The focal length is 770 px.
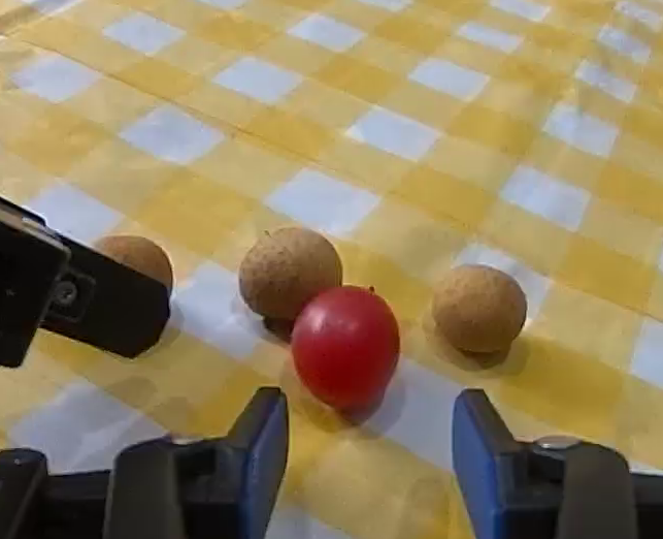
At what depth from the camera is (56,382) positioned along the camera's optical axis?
18.4cm

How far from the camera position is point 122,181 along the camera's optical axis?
0.806 ft

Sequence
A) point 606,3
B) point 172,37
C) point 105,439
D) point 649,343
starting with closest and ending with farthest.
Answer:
point 105,439, point 649,343, point 172,37, point 606,3

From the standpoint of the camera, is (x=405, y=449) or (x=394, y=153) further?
(x=394, y=153)

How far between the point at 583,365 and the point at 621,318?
0.026 meters

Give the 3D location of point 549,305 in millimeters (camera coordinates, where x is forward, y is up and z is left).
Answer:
(228, -11, -66)

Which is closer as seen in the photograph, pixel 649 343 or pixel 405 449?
pixel 405 449

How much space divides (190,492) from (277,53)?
0.257 metres

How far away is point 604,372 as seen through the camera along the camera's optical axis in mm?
210

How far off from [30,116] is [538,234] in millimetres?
187

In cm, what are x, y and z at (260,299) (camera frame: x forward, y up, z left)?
(20.2, -0.8, 1.9)

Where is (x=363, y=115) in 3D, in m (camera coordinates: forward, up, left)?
(0.294, 0.059, -0.012)

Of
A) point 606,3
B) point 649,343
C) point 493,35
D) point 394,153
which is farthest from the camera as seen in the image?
point 606,3

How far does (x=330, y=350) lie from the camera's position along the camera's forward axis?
180mm

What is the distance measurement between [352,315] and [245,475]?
0.287 ft

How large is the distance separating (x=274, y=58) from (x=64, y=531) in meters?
0.262

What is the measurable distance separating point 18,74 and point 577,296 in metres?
0.226

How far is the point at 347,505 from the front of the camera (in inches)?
6.75

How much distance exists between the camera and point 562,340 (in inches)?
8.58

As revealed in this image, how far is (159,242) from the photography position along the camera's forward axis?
22.8cm

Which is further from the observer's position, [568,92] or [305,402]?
[568,92]

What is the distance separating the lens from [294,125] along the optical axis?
11.07 inches

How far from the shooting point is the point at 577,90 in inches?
13.11
